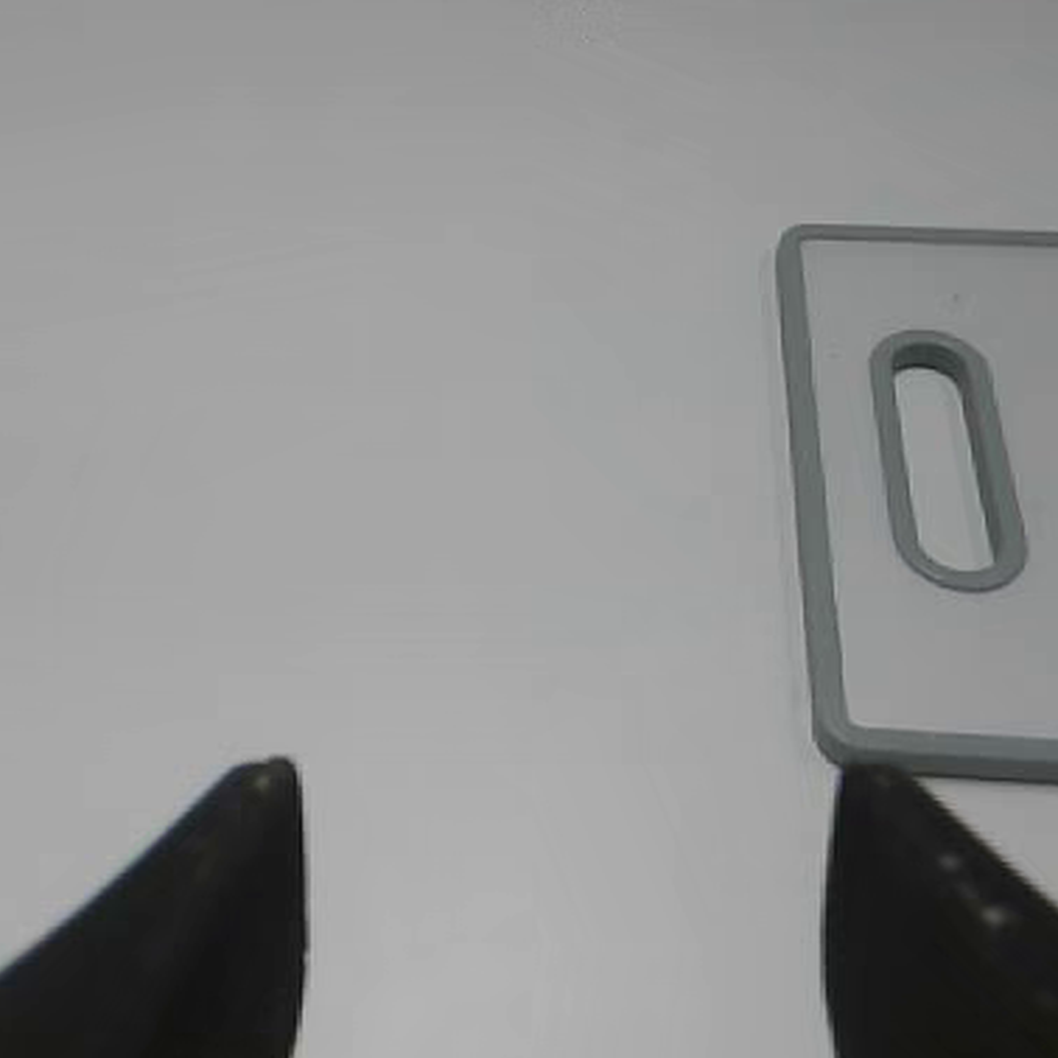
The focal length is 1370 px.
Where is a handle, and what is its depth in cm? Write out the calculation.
Position in the image: (933, 351)
Endpoints: (883, 473), (1006, 449)
Size in the image = sqrt((1006 - 883)^2 + (473 - 449)^2) = 125 px
Real size: about 4.2 cm
Depth = focal length * real size / size in the image = 1370 * 4.2 / 125 = 46.0 cm
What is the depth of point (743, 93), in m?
0.58
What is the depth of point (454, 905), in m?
0.35
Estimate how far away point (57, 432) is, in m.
0.46
